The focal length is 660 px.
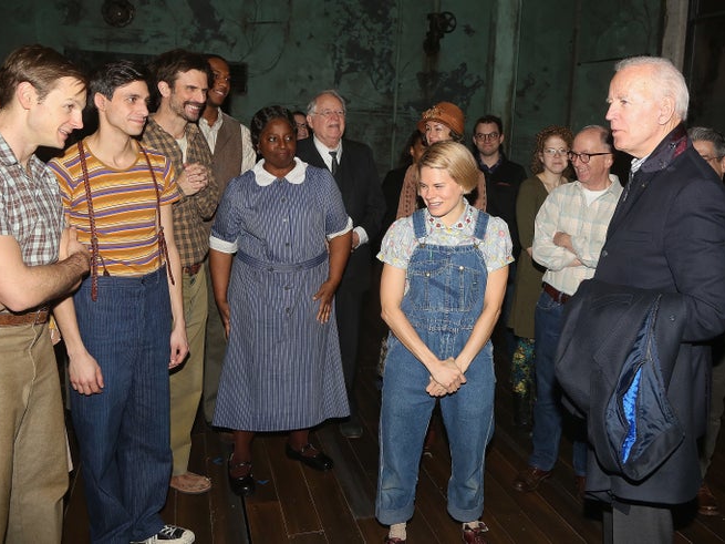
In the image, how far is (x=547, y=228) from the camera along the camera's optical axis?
354cm

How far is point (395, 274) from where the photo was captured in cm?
279

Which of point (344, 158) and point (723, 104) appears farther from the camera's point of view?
point (723, 104)

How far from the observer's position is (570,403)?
246 centimetres

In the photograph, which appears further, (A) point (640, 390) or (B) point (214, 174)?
(B) point (214, 174)

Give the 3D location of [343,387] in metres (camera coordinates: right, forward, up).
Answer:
(-0.11, 3.70, -0.64)

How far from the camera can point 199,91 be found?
3.27 meters

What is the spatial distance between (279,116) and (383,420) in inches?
64.9

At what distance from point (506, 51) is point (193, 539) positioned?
7339 mm

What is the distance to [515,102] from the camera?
8.97 m

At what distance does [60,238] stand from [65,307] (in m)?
0.28

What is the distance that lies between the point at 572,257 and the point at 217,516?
219cm

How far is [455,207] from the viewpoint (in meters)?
2.77

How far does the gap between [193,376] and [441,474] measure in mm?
1510

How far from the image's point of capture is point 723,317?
2.05 m

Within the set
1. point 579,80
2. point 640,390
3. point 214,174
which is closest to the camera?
point 640,390

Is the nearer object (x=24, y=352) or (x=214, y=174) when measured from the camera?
(x=24, y=352)

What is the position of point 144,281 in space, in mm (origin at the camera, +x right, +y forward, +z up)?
(-881, 2663, -40)

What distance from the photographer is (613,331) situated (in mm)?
2136

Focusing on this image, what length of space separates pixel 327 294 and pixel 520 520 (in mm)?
1497

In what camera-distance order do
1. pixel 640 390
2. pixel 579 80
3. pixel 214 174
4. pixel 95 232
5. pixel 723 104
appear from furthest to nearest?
pixel 579 80 → pixel 723 104 → pixel 214 174 → pixel 95 232 → pixel 640 390

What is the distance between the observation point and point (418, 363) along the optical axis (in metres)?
2.79

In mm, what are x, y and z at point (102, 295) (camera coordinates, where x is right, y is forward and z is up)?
(-1014, 2566, -91)
